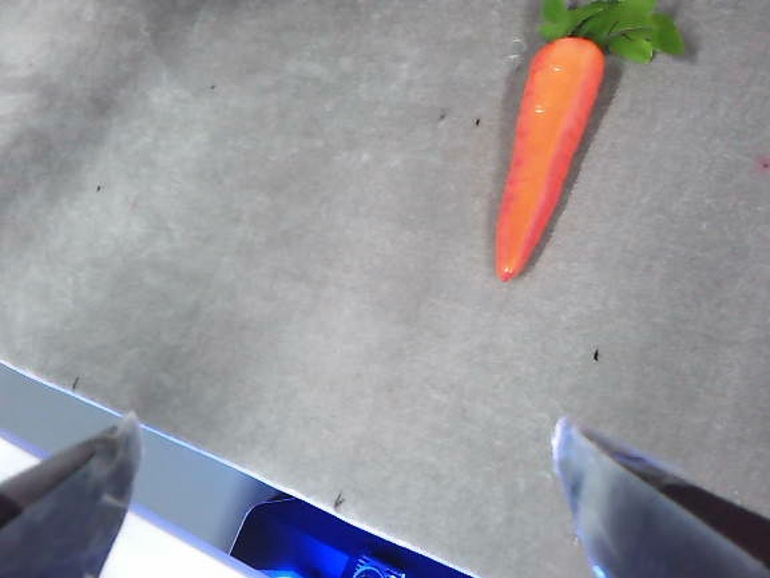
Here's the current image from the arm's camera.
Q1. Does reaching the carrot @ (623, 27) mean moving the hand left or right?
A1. right

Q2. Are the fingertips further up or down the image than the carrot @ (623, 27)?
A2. down

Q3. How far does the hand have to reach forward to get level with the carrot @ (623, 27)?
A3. 10.3 inches

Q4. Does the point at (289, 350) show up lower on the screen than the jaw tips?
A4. no

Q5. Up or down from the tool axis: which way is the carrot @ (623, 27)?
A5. up

